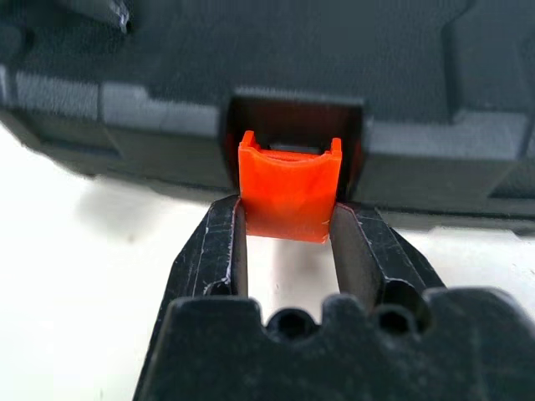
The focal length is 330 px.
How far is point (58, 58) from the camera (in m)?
0.10
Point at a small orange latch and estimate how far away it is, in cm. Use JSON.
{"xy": [287, 187], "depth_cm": 9.6}
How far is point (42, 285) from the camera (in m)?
0.13
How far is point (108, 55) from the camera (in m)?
0.10
